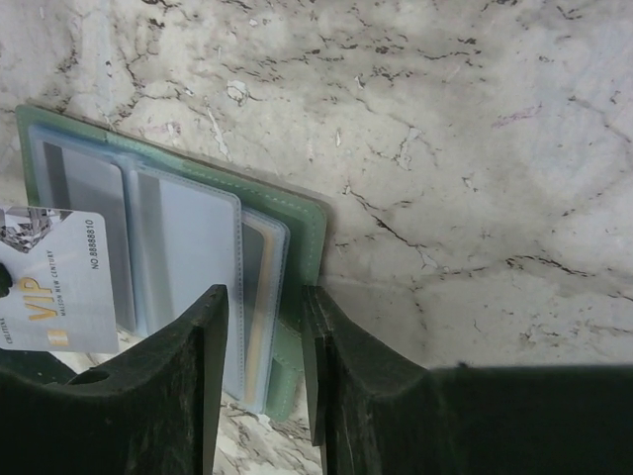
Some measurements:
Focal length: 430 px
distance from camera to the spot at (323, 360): 8.2 cm
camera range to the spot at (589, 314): 11.7 cm
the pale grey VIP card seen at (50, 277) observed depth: 16.4 cm
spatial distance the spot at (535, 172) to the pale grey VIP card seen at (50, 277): 17.3 cm
